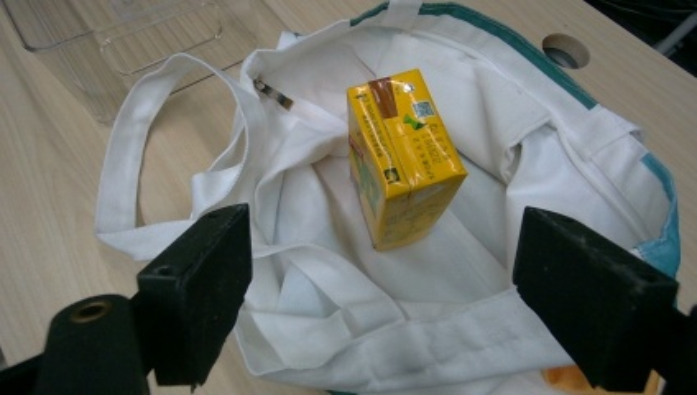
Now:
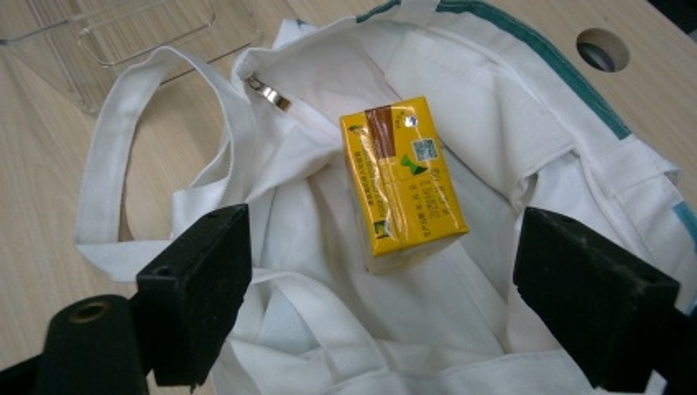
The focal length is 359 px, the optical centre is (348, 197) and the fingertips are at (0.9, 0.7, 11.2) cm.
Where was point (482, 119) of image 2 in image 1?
[467, 105]
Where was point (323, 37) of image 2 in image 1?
[320, 40]
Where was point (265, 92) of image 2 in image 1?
[269, 93]
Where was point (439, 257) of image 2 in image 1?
[439, 232]
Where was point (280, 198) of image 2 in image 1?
[288, 184]
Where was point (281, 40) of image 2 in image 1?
[284, 44]
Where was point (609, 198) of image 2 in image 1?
[586, 161]
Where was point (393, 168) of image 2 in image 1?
[397, 126]
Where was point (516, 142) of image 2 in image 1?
[499, 119]
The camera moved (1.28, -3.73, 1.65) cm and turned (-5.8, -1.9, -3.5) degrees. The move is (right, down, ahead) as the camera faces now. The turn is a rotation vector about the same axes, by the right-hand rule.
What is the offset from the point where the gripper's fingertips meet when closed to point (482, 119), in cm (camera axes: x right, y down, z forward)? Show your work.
In image 1: (467, 105)
Lens distortion: small
Corrected for the turn = (467, 105) rotated by (5.8, 1.9, 3.5) degrees = (491, 72)
Parallax in y = 72 - 119 = -47 px
Pixels from centre = 72 - 197 = -125 px
Depth = (focal length × move down - pixels from centre × move ahead) / parallax = (359 × (-3.73) - (-125) × 1.65) / (-47) = (-1339.07 - (-206.25)) / (-47) = -1132.82 / (-47) = 24.1 cm
Right of the camera = (x - centre x) × depth / focal length = (482 - 348) × 24.1 / 359 = 9.0 cm
Down from the camera = (y - centre y) × depth / focal length = (119 - 197) × 24.1 / 359 = -5.2 cm
From the fingertips = (right, down, depth) - fingertips = (9.0, -5.2, 24.1) - (0.9, 0.7, 11.2) = (8.1, -5.9, 12.9) cm
Between the fingers? no
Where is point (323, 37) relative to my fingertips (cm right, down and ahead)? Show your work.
In image 1: (320, 40)
Lens distortion: small
Corrected for the turn = (320, 40) rotated by (5.8, 1.9, 3.5) degrees = (342, -6)
Parallax in y = -6 - 37 = -43 px
Pixels from centre = -6 - 197 = -203 px
Depth = (focal length × move down - pixels from centre × move ahead) / parallax = (359 × (-3.73) - (-203) × 1.65) / (-43) = (-1339.07 - (-334.95)) / (-43) = -1004.12 / (-43) = 23.4 cm
Right of the camera = (x - centre x) × depth / focal length = (323 - 348) × 23.4 / 359 = -1.6 cm
Down from the camera = (y - centre y) × depth / focal length = (37 - 197) × 23.4 / 359 = -10.4 cm
From the fingertips = (right, down, depth) - fingertips = (-1.6, -10.4, 23.4) - (0.9, 0.7, 11.2) = (-2.5, -11.1, 12.2) cm
Between the fingers? no
